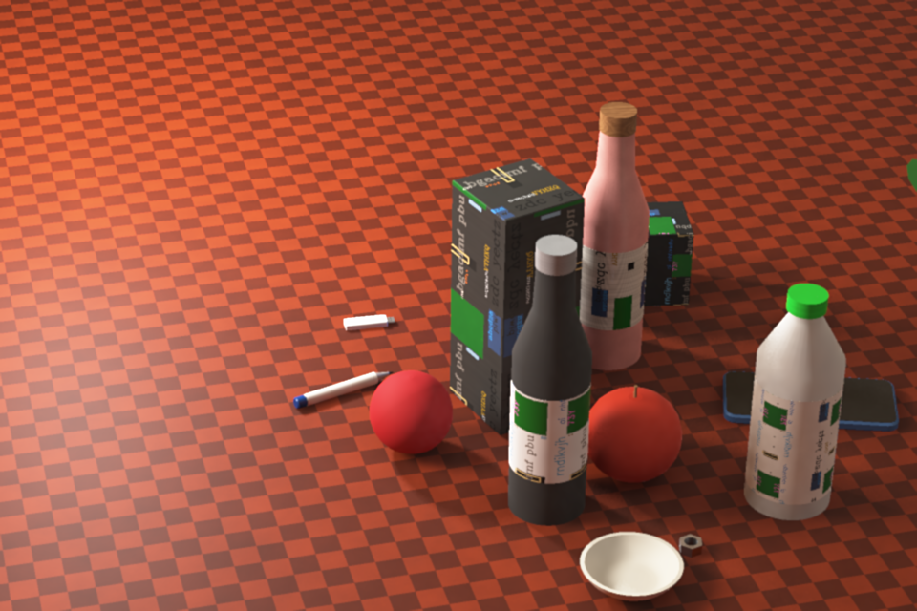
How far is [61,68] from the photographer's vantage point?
7.991 feet

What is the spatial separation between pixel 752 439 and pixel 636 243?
216mm

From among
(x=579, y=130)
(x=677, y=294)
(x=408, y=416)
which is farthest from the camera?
(x=579, y=130)

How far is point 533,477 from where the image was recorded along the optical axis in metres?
1.733

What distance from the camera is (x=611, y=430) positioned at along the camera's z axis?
176.5cm

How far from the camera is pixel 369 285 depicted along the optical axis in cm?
205.7

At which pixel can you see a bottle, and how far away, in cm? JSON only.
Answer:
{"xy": [796, 411], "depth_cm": 171.2}

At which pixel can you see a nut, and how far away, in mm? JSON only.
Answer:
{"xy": [691, 545], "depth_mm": 1733}

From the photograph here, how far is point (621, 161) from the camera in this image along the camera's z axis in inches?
73.05

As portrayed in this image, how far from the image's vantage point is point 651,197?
2206mm

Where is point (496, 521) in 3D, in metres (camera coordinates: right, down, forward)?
(0.029, 0.166, 1.758)

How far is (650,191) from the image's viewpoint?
7.270 ft

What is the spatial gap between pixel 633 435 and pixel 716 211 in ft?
1.566

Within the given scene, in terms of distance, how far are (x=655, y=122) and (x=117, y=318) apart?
63.6cm

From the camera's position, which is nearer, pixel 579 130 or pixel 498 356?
pixel 498 356

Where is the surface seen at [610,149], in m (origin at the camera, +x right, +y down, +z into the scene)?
(0.123, -0.126, 1.851)

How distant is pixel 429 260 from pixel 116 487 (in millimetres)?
432

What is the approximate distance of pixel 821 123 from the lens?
2.345 metres

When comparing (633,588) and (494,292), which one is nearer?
(633,588)
